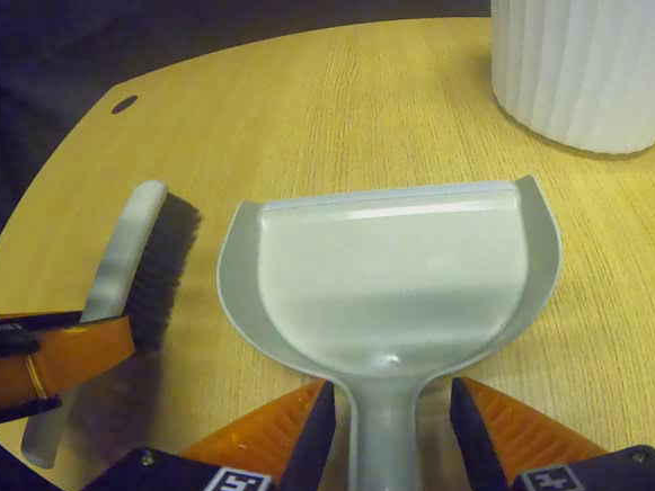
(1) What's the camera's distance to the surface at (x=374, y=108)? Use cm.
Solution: The camera is 31.2 cm from the surface at (x=374, y=108).
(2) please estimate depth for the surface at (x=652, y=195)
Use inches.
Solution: I'd estimate 7.5 in.
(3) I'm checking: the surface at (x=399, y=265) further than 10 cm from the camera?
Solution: Yes
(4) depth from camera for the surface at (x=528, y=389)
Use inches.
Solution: It's 6.0 in away.
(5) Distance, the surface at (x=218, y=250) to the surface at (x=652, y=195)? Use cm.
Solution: Looks like 33.4 cm.
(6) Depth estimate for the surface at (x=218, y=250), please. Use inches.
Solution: Close to 9.9 in.
